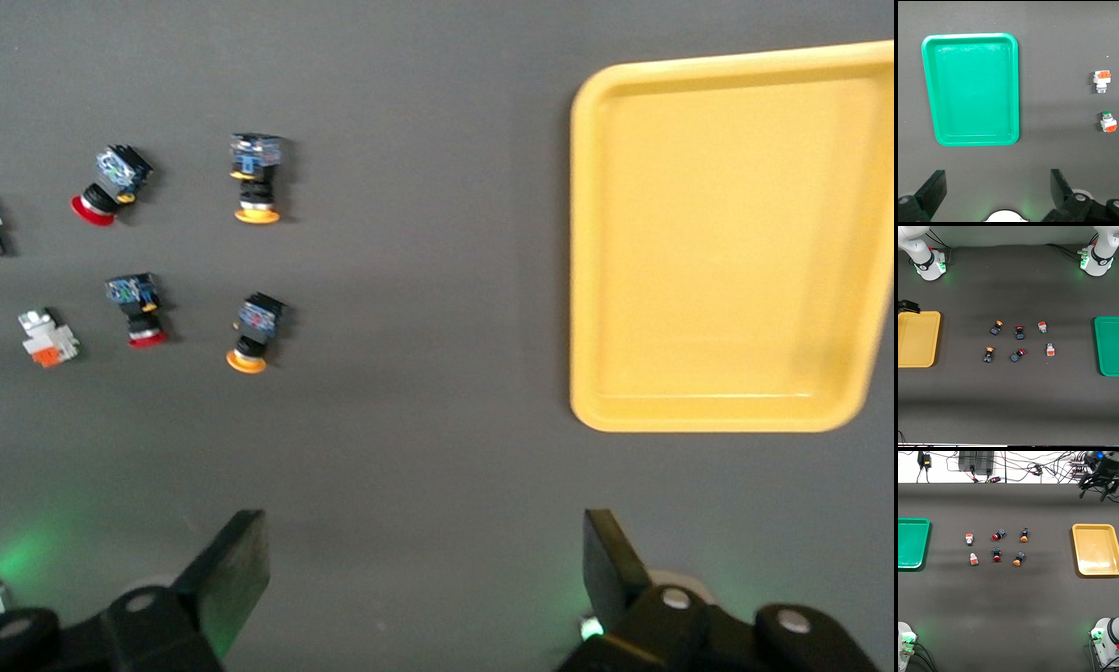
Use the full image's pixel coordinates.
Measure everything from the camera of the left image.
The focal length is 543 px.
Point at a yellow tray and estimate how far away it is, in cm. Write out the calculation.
Location: (726, 237)
Endpoints: (731, 57), (731, 432)
Size in pixels = 432 − 57 = 375 px
True size ≈ 33.4 cm
Depth = focal length × true size ÷ size in pixels = 543 × 33.4 ÷ 375 = 48.4 cm
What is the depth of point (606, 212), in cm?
48.2
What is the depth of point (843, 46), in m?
0.392
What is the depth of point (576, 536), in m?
0.631
